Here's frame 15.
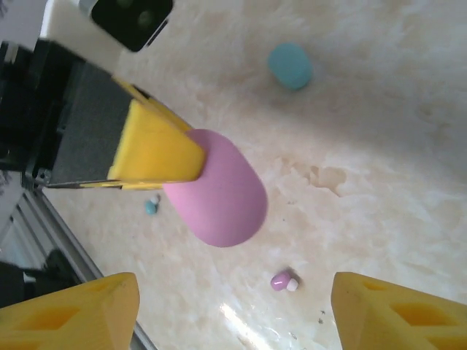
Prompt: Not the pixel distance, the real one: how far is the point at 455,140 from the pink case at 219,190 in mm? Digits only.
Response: 238

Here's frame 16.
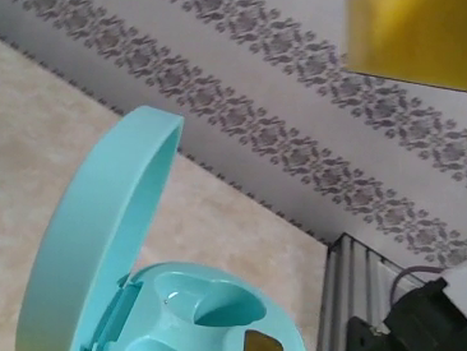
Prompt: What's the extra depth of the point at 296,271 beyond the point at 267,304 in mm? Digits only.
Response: 567

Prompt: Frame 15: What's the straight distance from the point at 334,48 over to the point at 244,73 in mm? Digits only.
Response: 121

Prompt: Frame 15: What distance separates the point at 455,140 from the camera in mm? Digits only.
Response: 250

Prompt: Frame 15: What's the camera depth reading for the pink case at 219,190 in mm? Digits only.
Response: 130

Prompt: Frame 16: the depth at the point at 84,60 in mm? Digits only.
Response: 829

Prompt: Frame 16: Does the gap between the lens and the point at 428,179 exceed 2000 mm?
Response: No.

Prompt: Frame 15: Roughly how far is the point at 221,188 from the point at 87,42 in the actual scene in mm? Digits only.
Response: 114

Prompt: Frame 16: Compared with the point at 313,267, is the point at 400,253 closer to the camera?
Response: No.

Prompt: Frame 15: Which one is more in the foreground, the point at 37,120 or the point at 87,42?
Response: point at 37,120

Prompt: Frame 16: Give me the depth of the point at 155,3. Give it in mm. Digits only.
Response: 773

